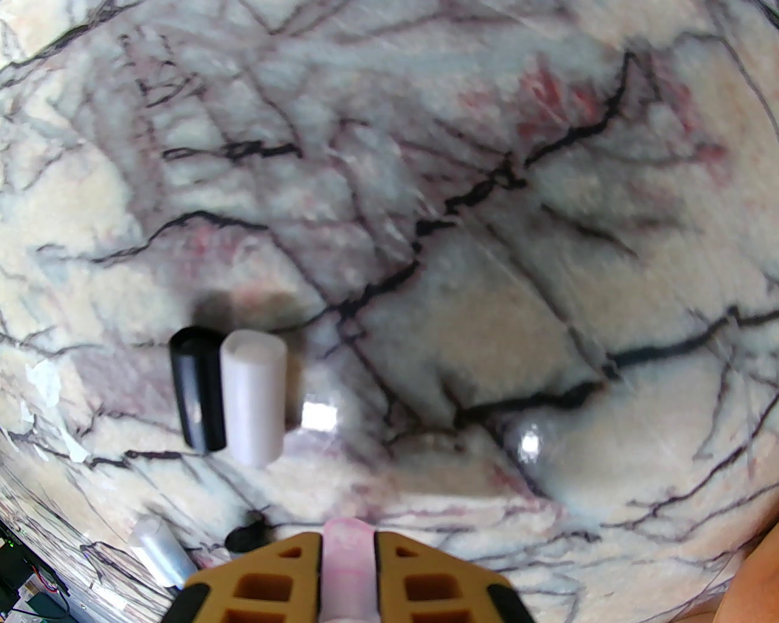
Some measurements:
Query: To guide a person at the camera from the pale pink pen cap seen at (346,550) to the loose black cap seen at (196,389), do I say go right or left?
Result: left
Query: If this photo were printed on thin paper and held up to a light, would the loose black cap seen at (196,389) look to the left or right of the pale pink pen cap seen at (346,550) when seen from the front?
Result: left
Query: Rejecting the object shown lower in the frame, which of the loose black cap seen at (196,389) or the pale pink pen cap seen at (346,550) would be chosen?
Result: the loose black cap
